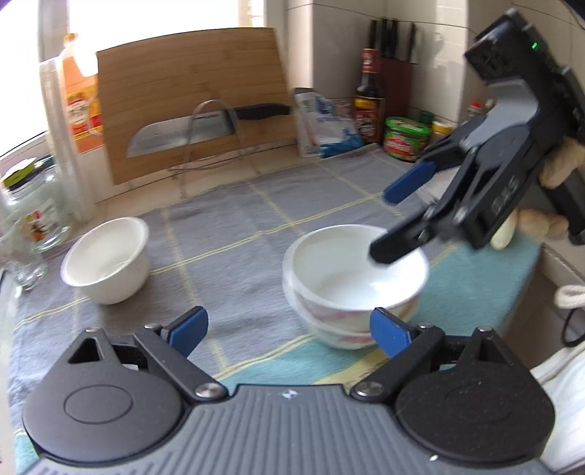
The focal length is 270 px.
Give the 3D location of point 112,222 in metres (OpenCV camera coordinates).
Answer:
(-0.212, -0.025, 0.274)

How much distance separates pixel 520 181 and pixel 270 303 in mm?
229

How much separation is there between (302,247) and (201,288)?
0.125 meters

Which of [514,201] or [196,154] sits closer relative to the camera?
[514,201]

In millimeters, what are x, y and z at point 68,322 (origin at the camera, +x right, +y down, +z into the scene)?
(-250, 88, 221)

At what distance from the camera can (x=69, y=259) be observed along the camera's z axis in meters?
0.228

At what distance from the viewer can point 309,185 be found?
1.469 feet

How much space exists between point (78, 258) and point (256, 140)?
1.146ft

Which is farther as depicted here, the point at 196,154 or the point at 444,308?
the point at 196,154

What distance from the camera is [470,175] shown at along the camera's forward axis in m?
0.126

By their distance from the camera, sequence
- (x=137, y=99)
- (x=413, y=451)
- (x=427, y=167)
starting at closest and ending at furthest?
1. (x=413, y=451)
2. (x=427, y=167)
3. (x=137, y=99)

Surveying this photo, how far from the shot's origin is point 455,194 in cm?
12.4

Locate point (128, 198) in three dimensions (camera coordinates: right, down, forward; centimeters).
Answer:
(-30.0, -8.3, 43.9)

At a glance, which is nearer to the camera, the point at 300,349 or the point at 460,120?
the point at 300,349

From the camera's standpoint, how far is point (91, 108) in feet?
1.095

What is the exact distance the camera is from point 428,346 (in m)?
0.077

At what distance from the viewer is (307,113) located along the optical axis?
0.522 meters

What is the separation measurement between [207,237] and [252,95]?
10.85 inches

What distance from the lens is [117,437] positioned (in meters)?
0.038

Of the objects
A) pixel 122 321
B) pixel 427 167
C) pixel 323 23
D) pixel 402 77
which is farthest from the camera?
pixel 402 77

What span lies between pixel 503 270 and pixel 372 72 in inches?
18.62

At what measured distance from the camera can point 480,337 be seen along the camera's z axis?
0.077 m

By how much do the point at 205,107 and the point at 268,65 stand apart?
155 millimetres
